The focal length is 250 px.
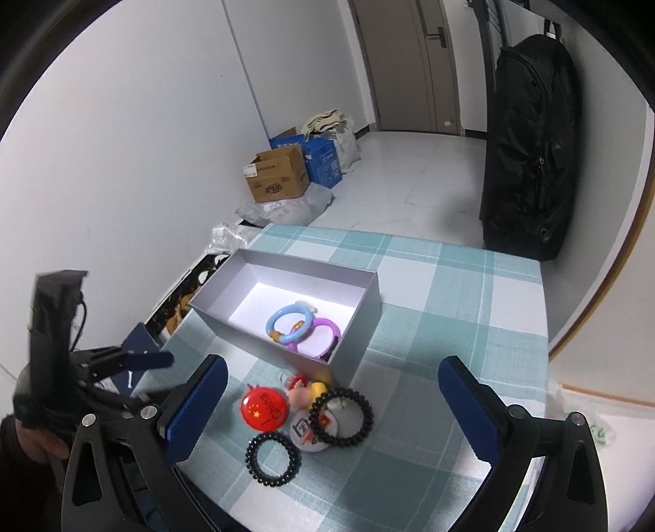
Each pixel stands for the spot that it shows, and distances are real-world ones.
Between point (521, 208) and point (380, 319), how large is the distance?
1.028 feet

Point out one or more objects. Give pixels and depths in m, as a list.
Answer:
- red round badge (264, 409): 0.197 m
- checked tablecloth (450, 311): 0.243 m
- small figure charm (305, 391): 0.198 m
- grey open box (364, 311): 0.209 m
- white badge (305, 436): 0.182 m
- black bag (528, 143): 0.238 m

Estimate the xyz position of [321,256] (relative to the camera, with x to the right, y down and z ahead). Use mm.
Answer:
(-18, -38, 354)

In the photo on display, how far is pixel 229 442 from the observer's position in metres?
0.191

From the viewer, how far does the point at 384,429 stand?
18.0cm

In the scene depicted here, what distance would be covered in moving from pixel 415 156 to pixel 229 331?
5.873 feet

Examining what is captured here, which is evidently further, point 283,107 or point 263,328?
point 283,107

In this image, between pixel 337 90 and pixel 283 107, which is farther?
pixel 337 90

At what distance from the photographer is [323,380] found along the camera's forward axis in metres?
0.199

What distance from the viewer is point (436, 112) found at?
177.9 centimetres

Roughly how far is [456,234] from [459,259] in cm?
76.5

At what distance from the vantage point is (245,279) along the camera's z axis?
316 mm

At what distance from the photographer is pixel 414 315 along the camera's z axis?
25.3 centimetres

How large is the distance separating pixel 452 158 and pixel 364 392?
1.803 meters

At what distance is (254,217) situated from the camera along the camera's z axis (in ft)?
3.826

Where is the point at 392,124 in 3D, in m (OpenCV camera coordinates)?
(0.579, -1.576, 2.088)

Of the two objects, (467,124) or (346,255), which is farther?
(467,124)

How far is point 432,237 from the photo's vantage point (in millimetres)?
968
